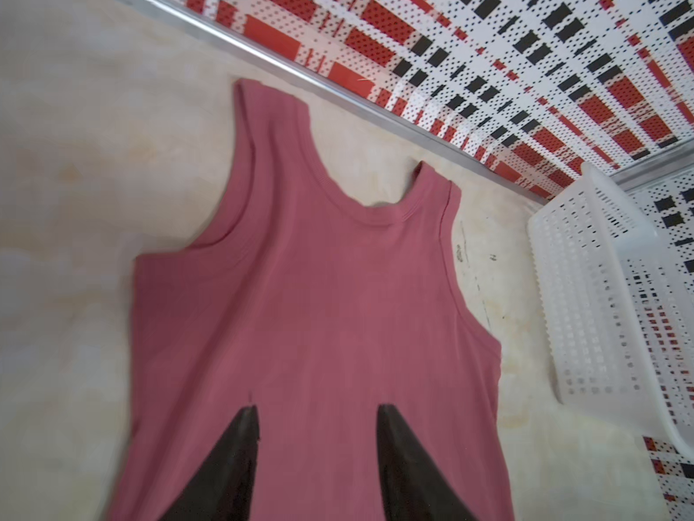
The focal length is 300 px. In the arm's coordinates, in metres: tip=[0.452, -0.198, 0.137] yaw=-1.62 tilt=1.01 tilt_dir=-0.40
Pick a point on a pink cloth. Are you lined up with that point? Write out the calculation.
Pink cloth: at (307, 315)
Going straight down, the gripper lands at: (220, 418)
Error right in the image ≈ 0.060 m
Error up in the image ≈ 0.071 m
Image right, in the arm's axes = (cos(yaw), sin(yaw)) = (cos(-1.62), sin(-1.62)) = (-0.049, -0.999)
Image up, in the arm's axes = (-sin(yaw), cos(yaw)) = (0.999, -0.049)
Move = error right × image right + error up × image up = 0.060 × (-0.049, -0.999) + 0.071 × (0.999, -0.049) = (0.068, -0.063) m
New position = tip + move = (0.452, -0.198) + (0.068, -0.063) = (0.520, -0.261) m
Distance to move = √(0.068² + (-0.063)²) = 0.093 m
Lined up (within 0.02 m)? 0.093 ≥ 0.02, so no
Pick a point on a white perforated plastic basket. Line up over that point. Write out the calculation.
White perforated plastic basket: at (640, 368)
Going straight down, the gripper lands at: (220, 418)
Error right in the image ≈ 0.400 m
Error up in the image ≈ 0.039 m
Image right, in the arm's axes = (cos(yaw), sin(yaw)) = (cos(-1.62), sin(-1.62)) = (-0.049, -0.999)
Image up, in the arm's axes = (-sin(yaw), cos(yaw)) = (0.999, -0.049)
Move = error right × image right + error up × image up = 0.400 × (-0.049, -0.999) + 0.039 × (0.999, -0.049) = (0.019, -0.402) m
New position = tip + move = (0.452, -0.198) + (0.019, -0.402) = (0.471, -0.600) m
Distance to move = √(0.019² + (-0.402)²) = 0.402 m
Lined up to begin with (within 0.02 m)? 0.402 ≥ 0.02, so no
